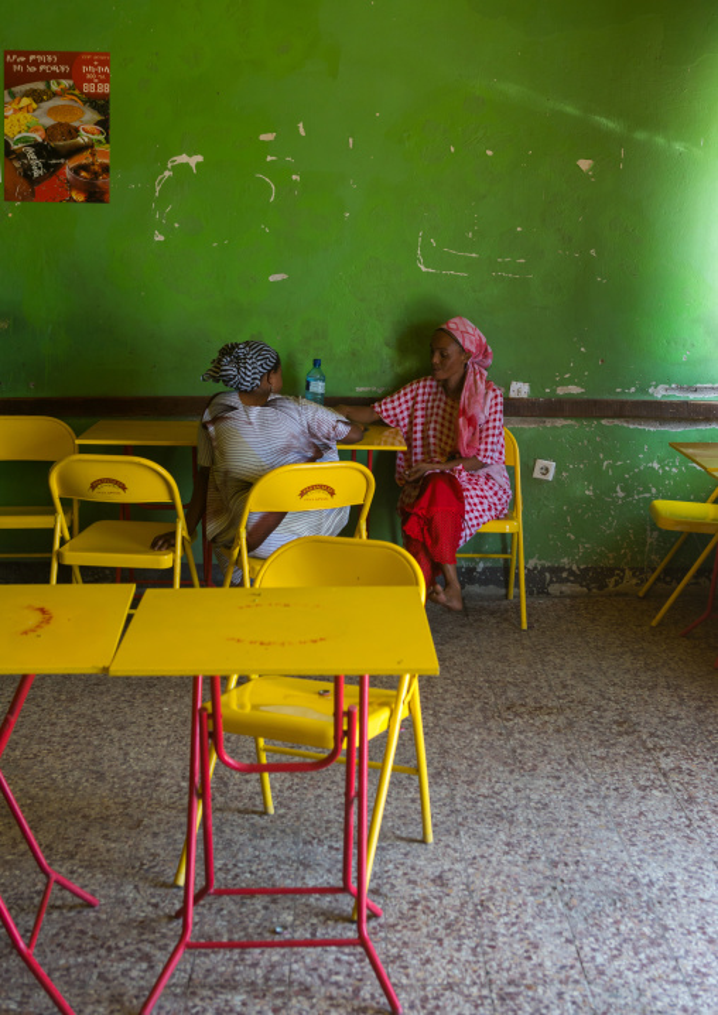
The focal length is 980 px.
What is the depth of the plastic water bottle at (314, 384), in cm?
446.1
